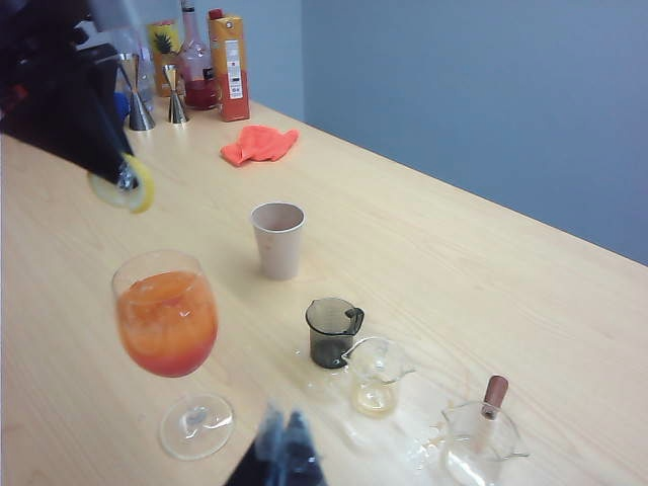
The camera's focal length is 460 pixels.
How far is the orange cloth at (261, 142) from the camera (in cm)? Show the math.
True span ≈ 17.2 cm
Endpoints: (221, 149), (297, 137)
Span in pixels = √((297 − 221)² + (149 − 137)²) = 77 px
Depth = focal length × true span ÷ span in pixels = 460 × 17.2 ÷ 77 = 102.8 cm
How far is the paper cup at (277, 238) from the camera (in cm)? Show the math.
True span ≈ 10.9 cm
Endpoints: (277, 201), (277, 278)
Span in pixels = 278 − 201 = 77 px
Depth = focal length × true span ÷ span in pixels = 460 × 10.9 ÷ 77 = 65.1 cm
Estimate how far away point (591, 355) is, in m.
0.56
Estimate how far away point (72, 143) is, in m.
0.30
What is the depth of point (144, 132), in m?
1.08
